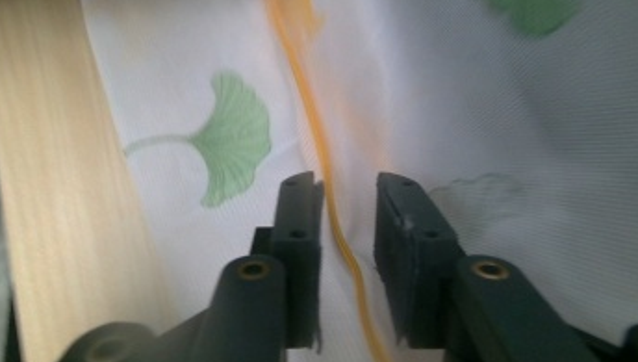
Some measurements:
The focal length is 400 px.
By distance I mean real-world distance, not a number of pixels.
I want to know how far the spot at (182, 119) is from the spot at (190, 30).
Answer: Approximately 4.2 cm.
Is the spot at (36, 158) nearer than 8 cm to the camera or not? True or false?
Answer: False.
Is the spot at (190, 30) less than 30 cm away from where the picture was taken? True or false?
Answer: True.
